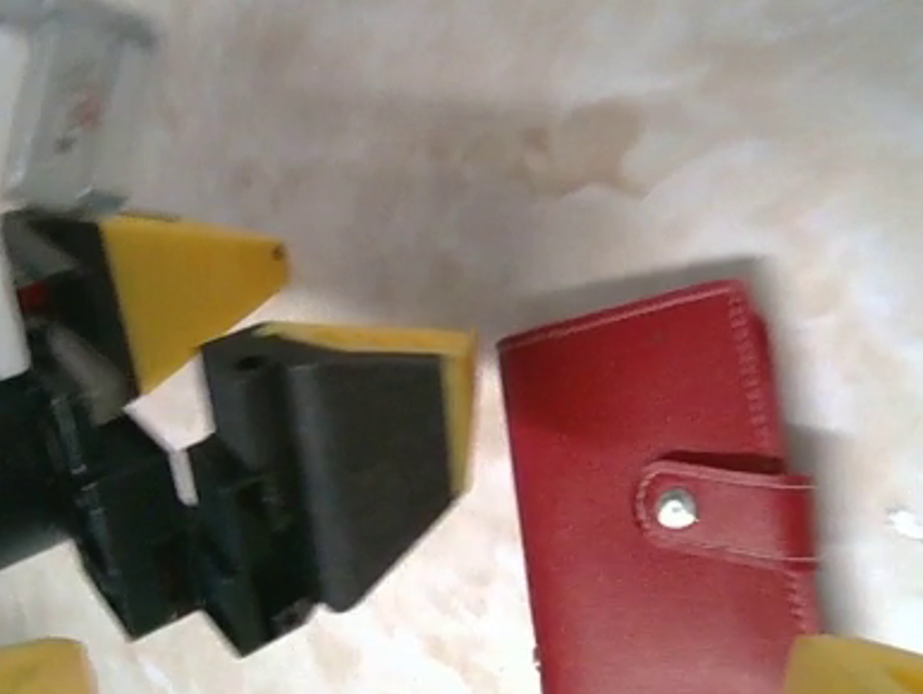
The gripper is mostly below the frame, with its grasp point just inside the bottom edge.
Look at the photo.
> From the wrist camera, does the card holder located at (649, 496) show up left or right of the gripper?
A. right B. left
A
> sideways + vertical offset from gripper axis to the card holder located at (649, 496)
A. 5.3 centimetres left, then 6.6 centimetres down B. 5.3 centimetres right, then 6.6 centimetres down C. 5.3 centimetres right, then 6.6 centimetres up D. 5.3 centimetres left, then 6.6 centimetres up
B
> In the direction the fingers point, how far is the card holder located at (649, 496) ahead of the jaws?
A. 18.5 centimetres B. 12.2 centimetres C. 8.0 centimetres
B
